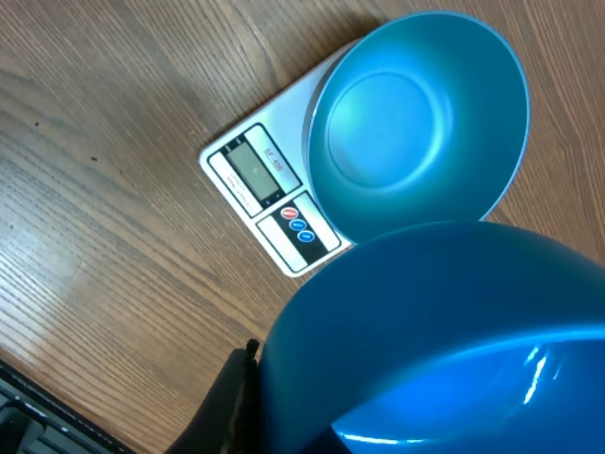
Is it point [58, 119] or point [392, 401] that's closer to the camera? Point [392, 401].
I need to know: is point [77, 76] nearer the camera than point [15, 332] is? Yes.
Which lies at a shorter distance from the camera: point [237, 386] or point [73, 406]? Point [237, 386].
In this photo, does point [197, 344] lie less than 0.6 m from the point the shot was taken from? Yes.
